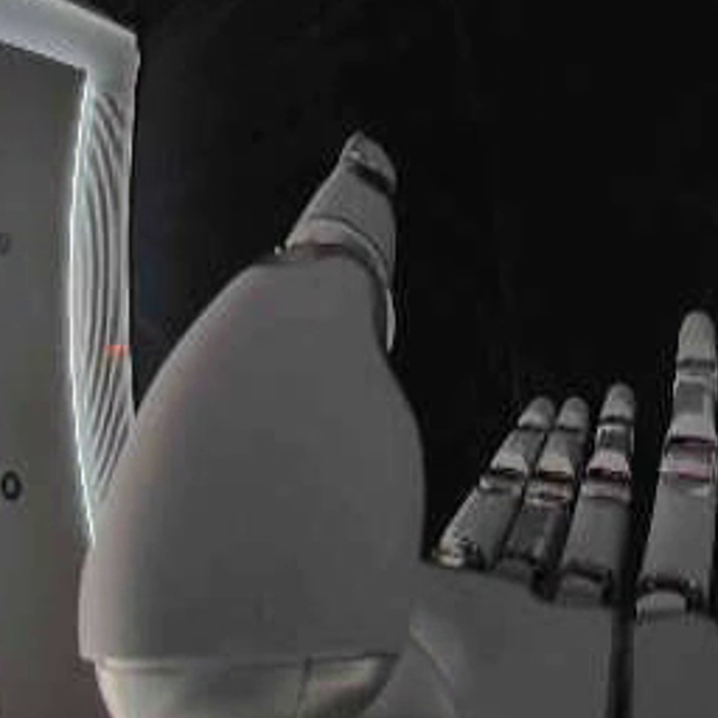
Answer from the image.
Input: Say whether point (220, 79) is located less than 2.1 ft from the camera that shot this. Yes or no?
Output: no
Input: I need the actual distance from point (102, 119) to point (220, 79), not the on-screen one. (in feet) A rough figure will do.
Output: 2 ft
Input: How far from point (96, 82) is point (166, 323)? (in feet) A rough figure will do.
Output: 3 ft
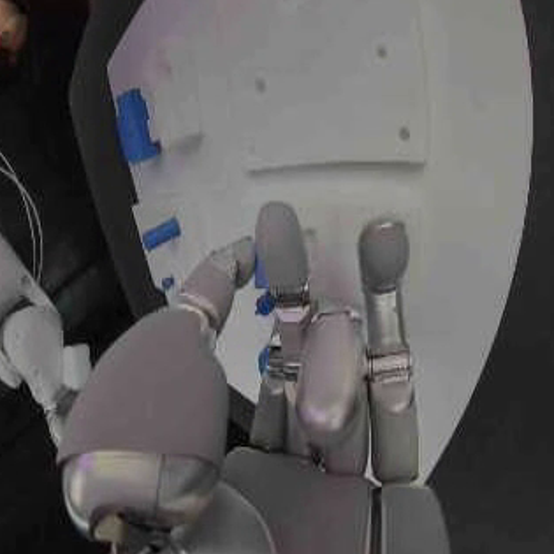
Input: Say whether point (224, 76) is located less than 0.8 ft from the camera that shot this. Yes or no?
Output: yes
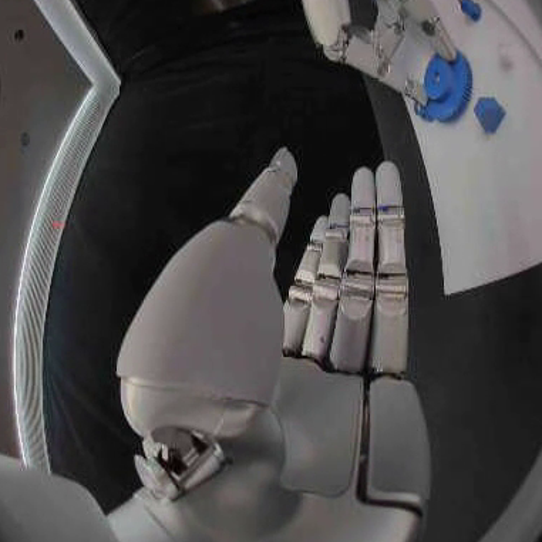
Input: Say whether point (174, 101) is located less than 7 ft from the camera that shot this. Yes or no?
Output: yes
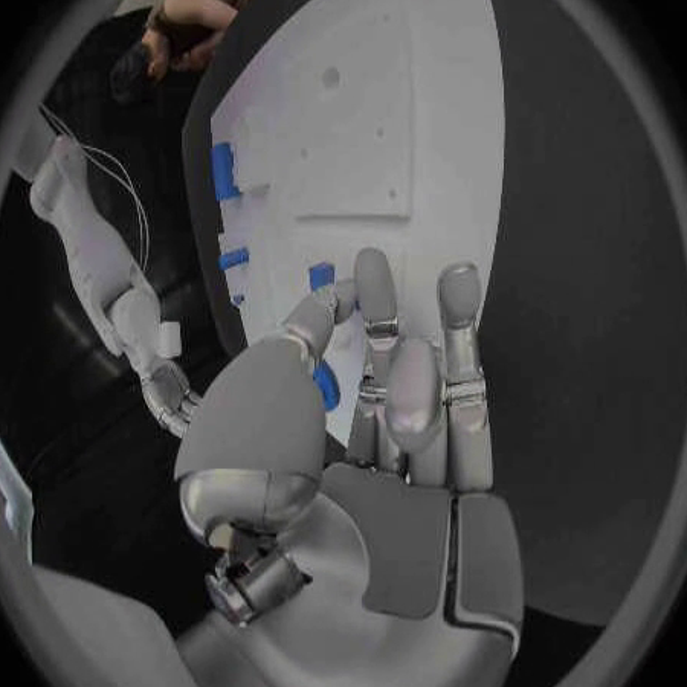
Input: Say whether point (429, 177) is located less than 0.5 ft from the camera that shot this. Yes or no?
Output: yes
